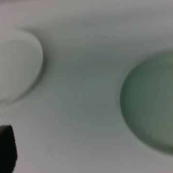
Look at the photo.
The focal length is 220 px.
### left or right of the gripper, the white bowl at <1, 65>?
Left.

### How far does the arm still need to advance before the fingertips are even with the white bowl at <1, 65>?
14.0in.

